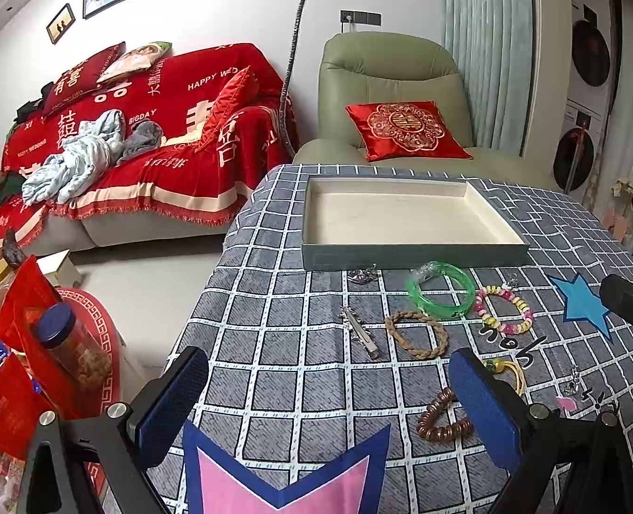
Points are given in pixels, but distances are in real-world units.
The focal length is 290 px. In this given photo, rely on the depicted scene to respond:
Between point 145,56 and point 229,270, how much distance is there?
1738 mm

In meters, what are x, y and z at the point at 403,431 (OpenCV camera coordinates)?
(0.062, 0.126, 0.174)

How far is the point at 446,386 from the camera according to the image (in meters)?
0.201

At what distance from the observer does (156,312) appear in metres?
1.036

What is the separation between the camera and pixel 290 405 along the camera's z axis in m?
0.200

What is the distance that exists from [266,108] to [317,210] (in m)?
0.769

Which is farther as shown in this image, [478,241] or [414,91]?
[414,91]

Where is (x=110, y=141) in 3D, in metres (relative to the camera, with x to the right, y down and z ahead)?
(-1.049, -0.590, 1.107)

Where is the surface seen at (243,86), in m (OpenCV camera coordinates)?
(-0.293, -0.680, 0.981)

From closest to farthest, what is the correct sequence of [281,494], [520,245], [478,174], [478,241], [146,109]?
1. [281,494]
2. [520,245]
3. [478,241]
4. [478,174]
5. [146,109]

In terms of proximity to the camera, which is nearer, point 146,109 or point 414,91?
point 414,91

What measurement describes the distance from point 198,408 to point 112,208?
116.4 centimetres

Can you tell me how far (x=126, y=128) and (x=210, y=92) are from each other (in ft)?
1.822

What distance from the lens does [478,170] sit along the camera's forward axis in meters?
0.859

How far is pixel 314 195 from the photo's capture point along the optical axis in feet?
1.571

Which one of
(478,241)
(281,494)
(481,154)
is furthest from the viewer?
(481,154)

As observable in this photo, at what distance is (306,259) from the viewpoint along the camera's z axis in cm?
31.4

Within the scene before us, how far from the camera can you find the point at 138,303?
106.7cm

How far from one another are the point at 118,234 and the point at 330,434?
133.9cm

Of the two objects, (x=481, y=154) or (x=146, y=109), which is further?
(x=146, y=109)

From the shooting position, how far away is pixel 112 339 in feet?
1.566

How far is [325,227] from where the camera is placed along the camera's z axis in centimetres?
39.5

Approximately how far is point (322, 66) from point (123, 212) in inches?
45.07
